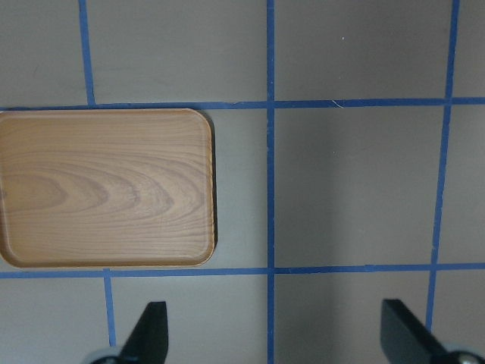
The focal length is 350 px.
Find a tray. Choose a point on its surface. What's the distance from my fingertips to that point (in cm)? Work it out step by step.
Where the fingertips would meet: pixel (271, 309), depth: about 16.0 cm
Tray: pixel (104, 187), depth: about 49.4 cm
Forward = object depth - fingertip depth = 49.4 - 16.0 = 33.4 cm
Right of the fingertips: about -21.0 cm
Down from the fingertips: about -4.9 cm
Straight-line distance = sqrt(forward^2 + right^2 + down^2) = sqrt(33.4^2 + (-21.0)^2 + (-4.9)^2) = 39.8 cm
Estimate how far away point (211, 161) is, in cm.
48.4
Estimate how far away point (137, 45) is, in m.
0.46
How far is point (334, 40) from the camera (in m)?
0.46
